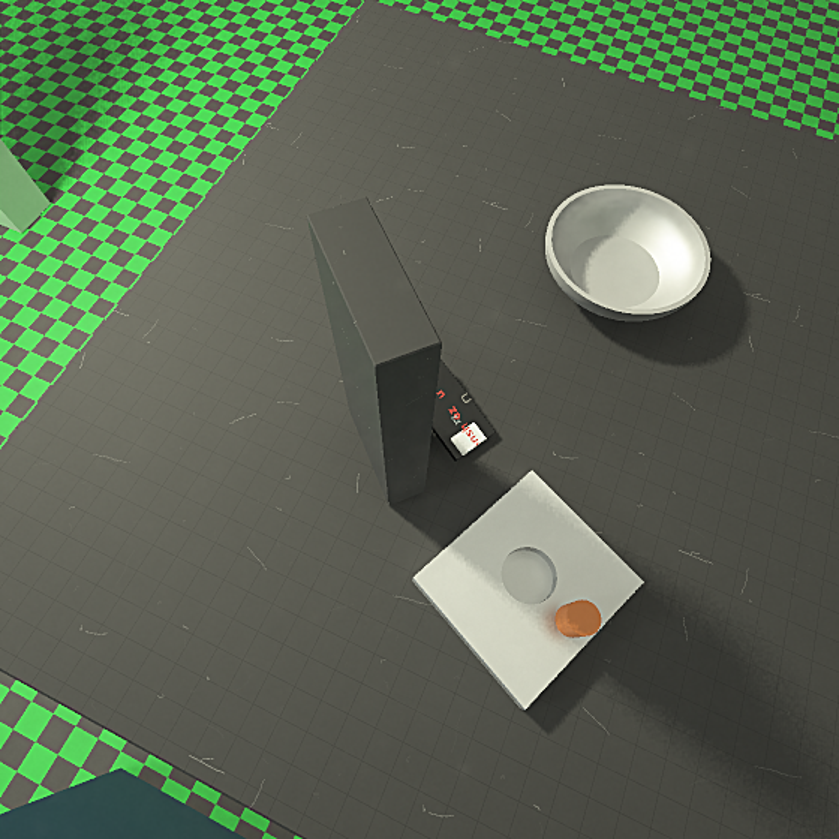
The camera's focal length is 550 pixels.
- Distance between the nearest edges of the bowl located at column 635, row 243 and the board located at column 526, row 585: 16.0 cm
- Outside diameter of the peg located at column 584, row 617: 2.3 cm
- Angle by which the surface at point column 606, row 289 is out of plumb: 90°
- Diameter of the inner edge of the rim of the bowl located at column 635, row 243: 14.3 cm
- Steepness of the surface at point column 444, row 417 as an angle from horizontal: 11°
